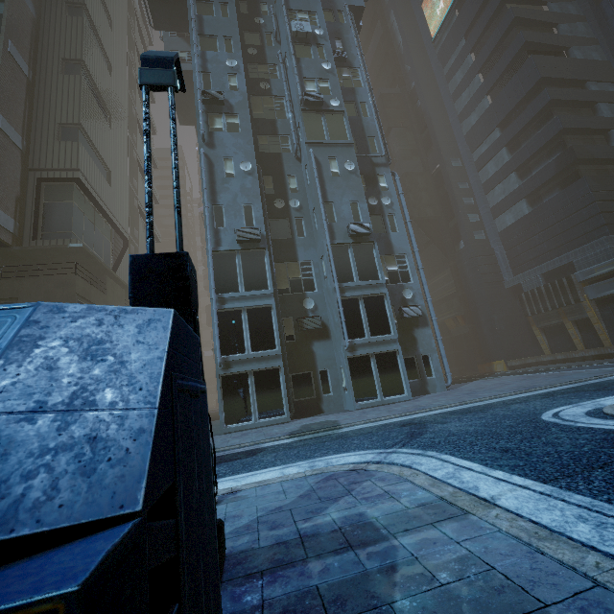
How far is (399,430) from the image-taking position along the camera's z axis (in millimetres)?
8078

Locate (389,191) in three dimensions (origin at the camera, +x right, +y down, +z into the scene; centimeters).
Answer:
(542, -755, 2005)

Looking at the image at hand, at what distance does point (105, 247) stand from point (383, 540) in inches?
1148

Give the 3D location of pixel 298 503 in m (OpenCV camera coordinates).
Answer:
(-0.11, 2.62, 4.11)

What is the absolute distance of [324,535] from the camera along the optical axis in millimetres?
3119

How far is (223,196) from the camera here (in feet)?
53.0

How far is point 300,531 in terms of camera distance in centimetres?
328

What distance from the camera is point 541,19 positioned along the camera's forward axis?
27656mm

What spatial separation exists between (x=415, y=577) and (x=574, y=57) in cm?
4161

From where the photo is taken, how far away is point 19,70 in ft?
67.2

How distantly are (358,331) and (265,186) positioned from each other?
10.5 meters

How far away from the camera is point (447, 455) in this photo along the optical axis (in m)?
5.20

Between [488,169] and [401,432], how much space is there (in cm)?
3357

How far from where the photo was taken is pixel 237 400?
13.7 meters

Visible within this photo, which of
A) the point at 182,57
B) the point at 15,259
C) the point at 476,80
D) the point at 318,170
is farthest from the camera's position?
the point at 476,80

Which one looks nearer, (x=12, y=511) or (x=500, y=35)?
(x=12, y=511)

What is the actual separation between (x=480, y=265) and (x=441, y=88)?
72.8 feet

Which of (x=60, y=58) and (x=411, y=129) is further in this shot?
(x=411, y=129)

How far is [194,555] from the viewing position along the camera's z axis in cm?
153

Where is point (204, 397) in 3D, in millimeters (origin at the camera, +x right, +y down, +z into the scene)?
(-808, 717, 2428)

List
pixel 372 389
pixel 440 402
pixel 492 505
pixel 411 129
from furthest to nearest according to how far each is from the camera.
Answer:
pixel 411 129 > pixel 372 389 > pixel 440 402 > pixel 492 505

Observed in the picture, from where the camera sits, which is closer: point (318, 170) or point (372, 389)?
point (372, 389)

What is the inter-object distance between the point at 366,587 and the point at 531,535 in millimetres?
1455
